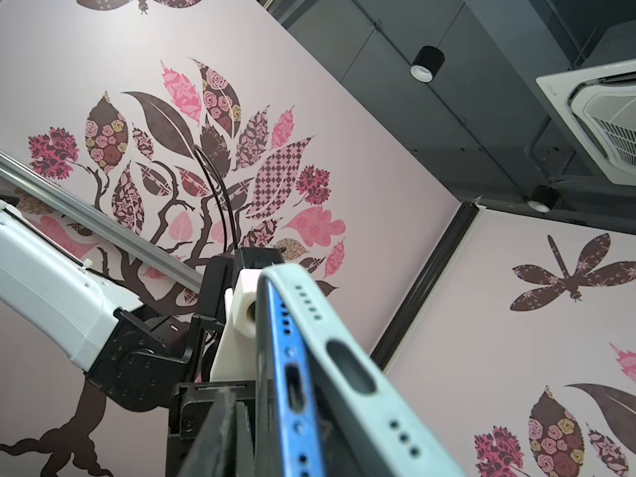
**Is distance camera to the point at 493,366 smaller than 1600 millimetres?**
yes

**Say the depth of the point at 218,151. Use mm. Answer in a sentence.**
I'd say 676 millimetres.

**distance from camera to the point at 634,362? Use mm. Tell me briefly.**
Around 608 millimetres.

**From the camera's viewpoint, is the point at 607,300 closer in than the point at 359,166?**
yes

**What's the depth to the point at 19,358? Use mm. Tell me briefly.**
Somewhere near 595 millimetres.

